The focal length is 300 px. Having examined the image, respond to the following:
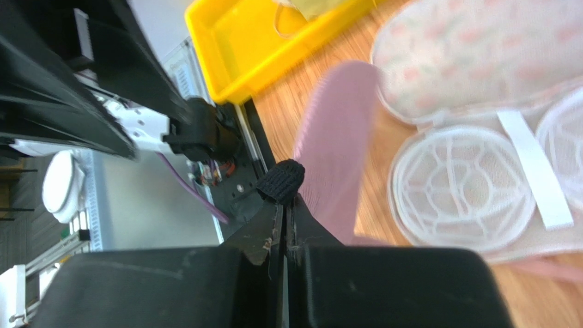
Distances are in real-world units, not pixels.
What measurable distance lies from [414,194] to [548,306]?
6.92 inches

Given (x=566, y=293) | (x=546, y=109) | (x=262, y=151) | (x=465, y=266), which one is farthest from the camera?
(x=262, y=151)

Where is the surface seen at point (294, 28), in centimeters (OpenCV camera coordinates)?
(0.5, -25.0, 54.6)

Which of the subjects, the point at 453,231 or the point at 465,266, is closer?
the point at 465,266

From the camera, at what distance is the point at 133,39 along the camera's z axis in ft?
0.61

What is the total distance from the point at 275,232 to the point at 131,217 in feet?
2.23

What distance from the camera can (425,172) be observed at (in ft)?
1.31

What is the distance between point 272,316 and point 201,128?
404mm

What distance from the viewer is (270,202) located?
12.3 centimetres

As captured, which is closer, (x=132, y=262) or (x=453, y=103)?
(x=132, y=262)

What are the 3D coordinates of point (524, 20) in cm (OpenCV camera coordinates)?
(29.6, -18.3, 37.8)

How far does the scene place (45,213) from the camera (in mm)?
2407

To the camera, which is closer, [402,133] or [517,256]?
[517,256]

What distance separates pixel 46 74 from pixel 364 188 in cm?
37.8

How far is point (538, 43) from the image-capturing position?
36.7cm

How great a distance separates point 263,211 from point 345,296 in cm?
8.5

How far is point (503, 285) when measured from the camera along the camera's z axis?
34.1 centimetres

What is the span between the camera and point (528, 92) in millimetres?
363

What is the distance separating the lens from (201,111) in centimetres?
44.2

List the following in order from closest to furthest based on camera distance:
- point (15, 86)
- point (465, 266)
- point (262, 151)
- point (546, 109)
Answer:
point (465, 266) → point (15, 86) → point (546, 109) → point (262, 151)

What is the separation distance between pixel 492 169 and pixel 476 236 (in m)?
0.08

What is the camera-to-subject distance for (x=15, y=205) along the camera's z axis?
2707mm

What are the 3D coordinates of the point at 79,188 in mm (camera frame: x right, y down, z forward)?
(-561, 65, 774)
